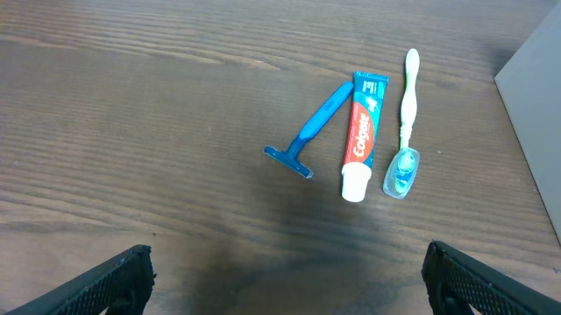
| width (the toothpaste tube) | 21 mm |
